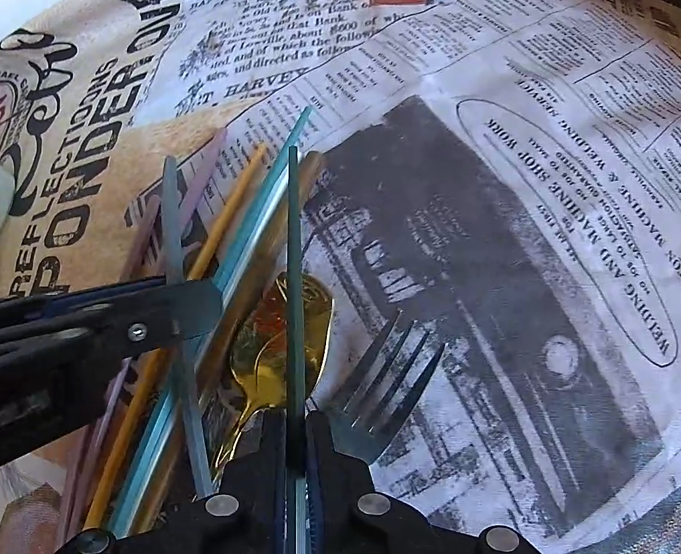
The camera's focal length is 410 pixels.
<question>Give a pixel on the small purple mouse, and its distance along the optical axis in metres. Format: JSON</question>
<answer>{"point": null, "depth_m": null}</answer>
<question>Do you have the fork in sight? Format: JSON</question>
<answer>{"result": true}</answer>
